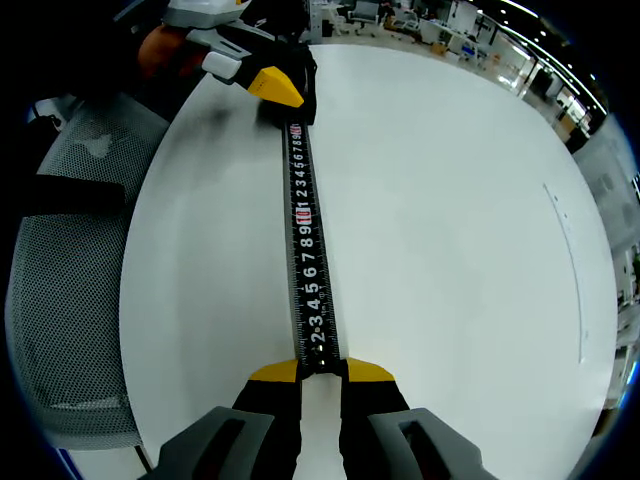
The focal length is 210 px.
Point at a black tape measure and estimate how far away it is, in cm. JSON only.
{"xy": [310, 284], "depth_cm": 12.2}
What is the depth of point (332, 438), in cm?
10.9
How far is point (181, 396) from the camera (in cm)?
11.5
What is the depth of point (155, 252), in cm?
15.1
